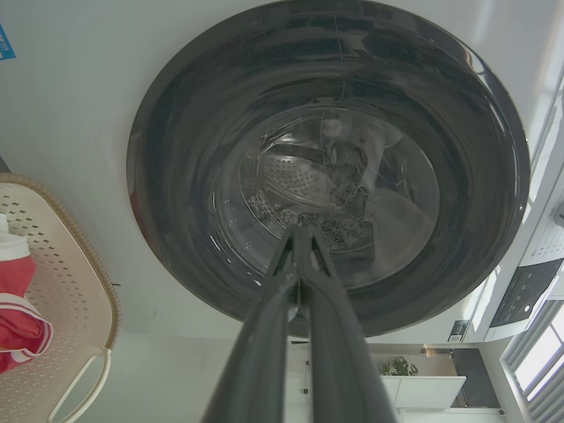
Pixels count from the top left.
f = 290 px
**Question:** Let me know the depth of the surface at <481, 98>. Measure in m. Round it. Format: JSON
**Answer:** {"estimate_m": 0.27}

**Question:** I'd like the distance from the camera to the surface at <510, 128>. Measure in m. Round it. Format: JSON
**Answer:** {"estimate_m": 0.28}

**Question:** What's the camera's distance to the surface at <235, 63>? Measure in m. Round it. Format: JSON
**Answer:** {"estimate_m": 0.29}

